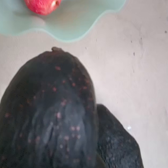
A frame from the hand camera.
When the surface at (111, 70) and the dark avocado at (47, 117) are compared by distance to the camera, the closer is the dark avocado at (47, 117).
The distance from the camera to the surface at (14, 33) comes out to 16.3cm.
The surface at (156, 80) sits 31.0cm from the camera.
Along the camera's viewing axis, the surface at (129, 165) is 22.0cm out.
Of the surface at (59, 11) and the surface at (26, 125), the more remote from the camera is the surface at (59, 11).
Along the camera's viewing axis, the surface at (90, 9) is 21.7cm out.
